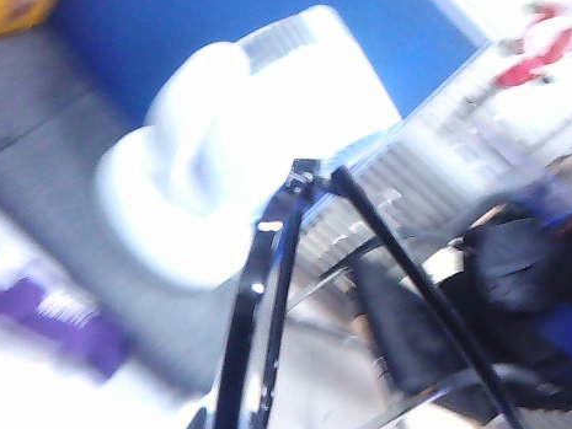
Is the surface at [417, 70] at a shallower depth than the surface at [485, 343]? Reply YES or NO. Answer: YES
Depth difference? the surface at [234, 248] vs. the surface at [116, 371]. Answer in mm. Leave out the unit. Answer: 112
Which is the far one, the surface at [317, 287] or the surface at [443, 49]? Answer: surface at [317, 287]
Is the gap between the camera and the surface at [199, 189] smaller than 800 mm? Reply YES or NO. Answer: YES
